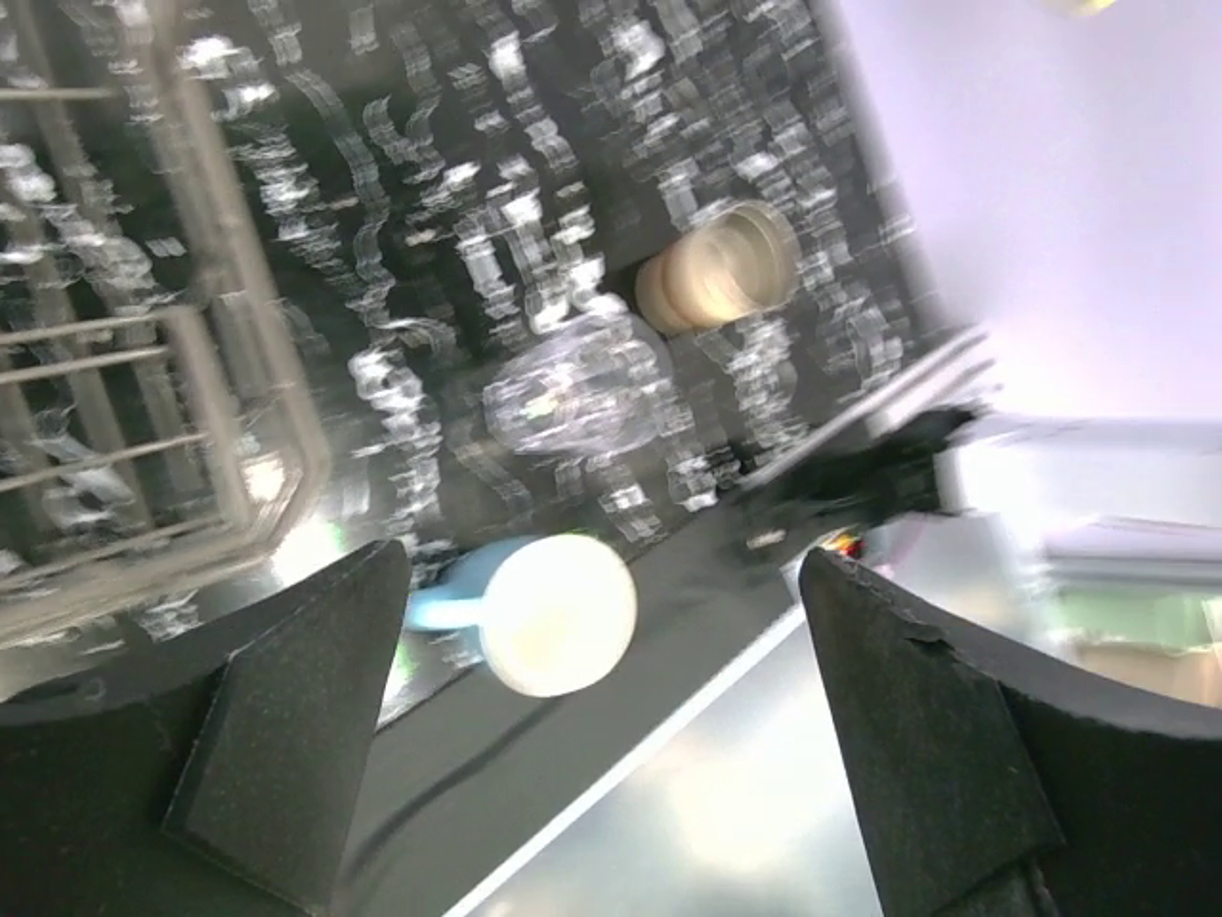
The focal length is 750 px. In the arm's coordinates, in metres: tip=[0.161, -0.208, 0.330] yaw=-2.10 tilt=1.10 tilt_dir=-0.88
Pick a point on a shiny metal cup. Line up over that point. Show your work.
Shiny metal cup: at (720, 268)
Spot straight below the gripper: (282, 554)
Offset right in the picture ~ 0.257 m
Offset up in the picture ~ 0.202 m
Picture right, in the arm's axes = (cos(yaw), sin(yaw)) = (cos(-2.10), sin(-2.10)) = (-0.505, -0.863)
Picture up, in the arm's axes = (-sin(yaw), cos(yaw)) = (0.863, -0.505)
Move = offset right * picture right + offset up * picture up = 0.257 * (-0.505, -0.863) + 0.202 * (0.863, -0.505) = (0.045, -0.324) m
New position = tip + move = (0.161, -0.208) + (0.045, -0.324) = (0.206, -0.532) m
Length of the move = sqrt(0.045**2 + (-0.324)**2) = 0.327 m
Lined up before moving (within 0.02 m)? 0.327 >= 0.02, so no
